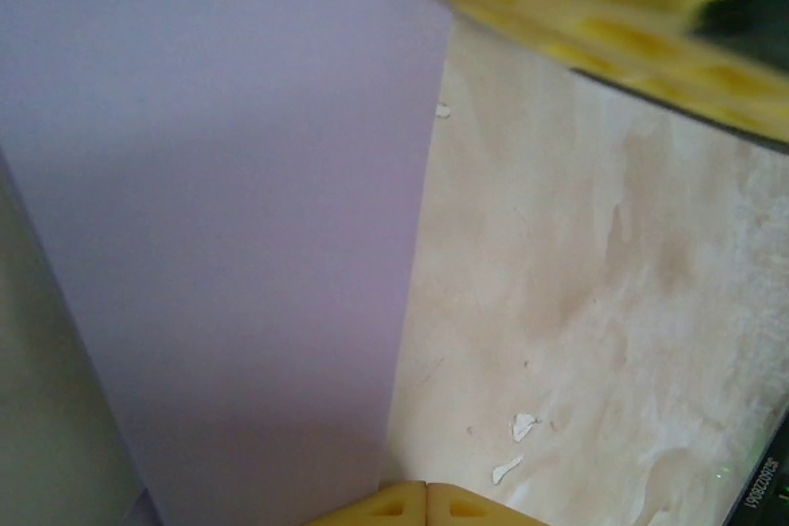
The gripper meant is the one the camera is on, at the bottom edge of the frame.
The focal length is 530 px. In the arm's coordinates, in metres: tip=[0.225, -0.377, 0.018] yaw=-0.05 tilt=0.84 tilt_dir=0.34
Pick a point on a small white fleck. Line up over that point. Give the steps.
Small white fleck: pixel (500, 471)
Going straight down, the gripper lands at: (415, 505)
Error right in the image ≈ 0.027 m
Error up in the image ≈ -0.003 m
Image right, in the arm's axes = (cos(yaw), sin(yaw)) = (cos(-0.05), sin(-0.05)) = (0.999, -0.050)
Image up, in the arm's axes = (-sin(yaw), cos(yaw)) = (0.050, 0.999)
Move = error right × image right + error up × image up = 0.027 × (0.999, -0.050) + (-0.003) × (0.050, 0.999) = (0.027, -0.004) m
Target = tip + move = (0.225, -0.377) + (0.027, -0.004) = (0.252, -0.381) m
Length of the move = √(0.027² + (-0.004)²) = 0.027 m
Lined up before the move (within 0.02 m)? 0.027 ≥ 0.02, so no
